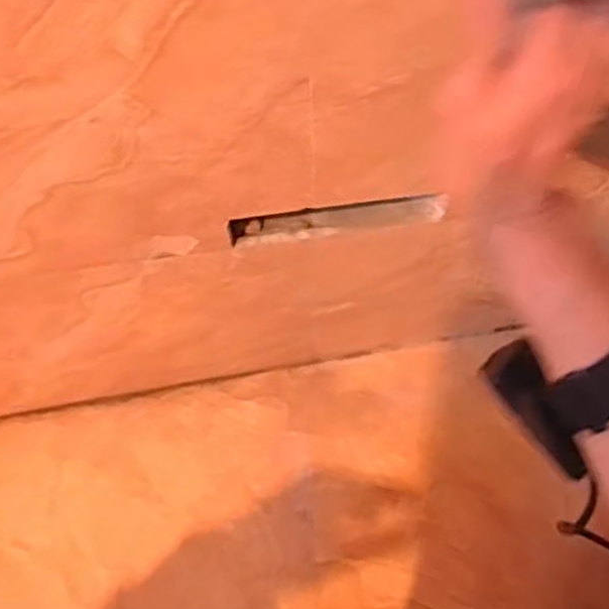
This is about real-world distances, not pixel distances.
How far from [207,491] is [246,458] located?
0.042 metres

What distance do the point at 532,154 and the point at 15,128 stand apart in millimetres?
241

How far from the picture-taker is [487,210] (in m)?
0.320

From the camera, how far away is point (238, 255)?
530 mm

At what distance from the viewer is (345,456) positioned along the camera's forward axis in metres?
0.758

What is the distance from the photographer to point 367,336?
30.70 inches

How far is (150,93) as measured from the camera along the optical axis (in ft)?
1.136

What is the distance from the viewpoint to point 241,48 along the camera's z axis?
32.2 centimetres

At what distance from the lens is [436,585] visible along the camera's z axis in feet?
2.312

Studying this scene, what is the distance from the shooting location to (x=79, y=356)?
0.662 meters

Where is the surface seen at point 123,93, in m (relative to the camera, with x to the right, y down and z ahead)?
(-0.082, -0.099, 0.344)

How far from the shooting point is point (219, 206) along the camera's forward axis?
455 mm

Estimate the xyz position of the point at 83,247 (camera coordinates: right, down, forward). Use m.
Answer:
(-0.131, -0.040, 0.485)

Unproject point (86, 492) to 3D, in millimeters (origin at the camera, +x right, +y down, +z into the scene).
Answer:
(-182, 154, 746)
